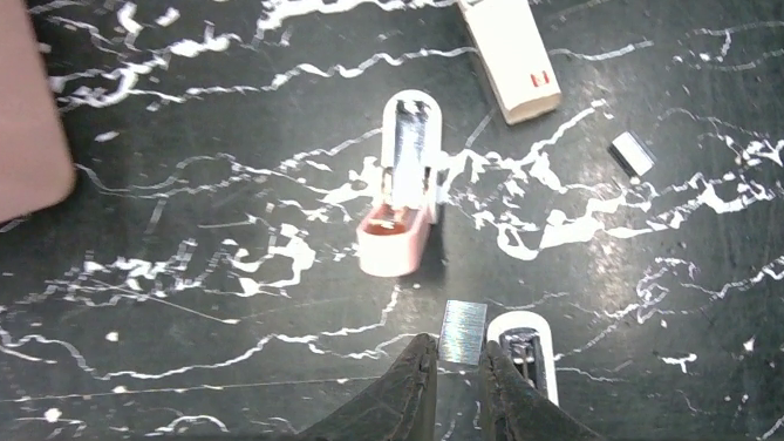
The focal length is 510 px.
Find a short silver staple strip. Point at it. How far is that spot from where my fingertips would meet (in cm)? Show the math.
Where the fingertips would meet: at (457, 346), depth ≈ 14.9 cm
Short silver staple strip: at (462, 331), depth ≈ 14.9 cm
Forward = object depth - fingertip depth = 14.9 - 14.9 = 0.0 cm
Right of the fingertips ≈ 0.1 cm
Down from the fingertips ≈ -0.5 cm
Straight-line distance = sqrt(forward^2 + right^2 + down^2) = sqrt(0.0^2 + 0.1^2 + (-0.5)^2) = 0.5 cm
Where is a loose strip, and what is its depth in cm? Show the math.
Position in the image: (632, 153)
Edges: (615, 137), (646, 172)
Span in the image = sqrt((646 - 615)^2 + (172 - 137)^2) = 47 px
Physical span ≈ 2.3 cm
Distance = focal length * physical span / span in the image = 510 * 2.3 / 47 = 25.0 cm
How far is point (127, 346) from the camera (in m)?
0.251
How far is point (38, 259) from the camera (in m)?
0.254
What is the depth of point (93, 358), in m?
0.252
